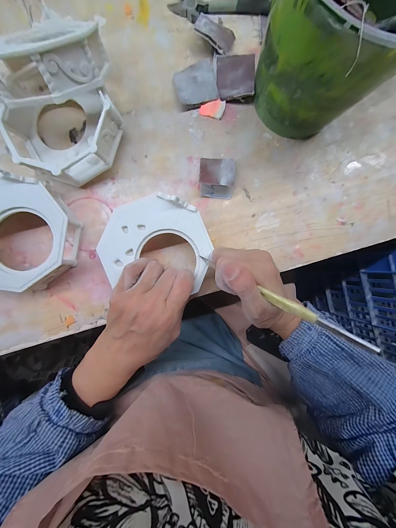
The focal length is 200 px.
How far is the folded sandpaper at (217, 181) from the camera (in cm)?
25.0
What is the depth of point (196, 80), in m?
0.249
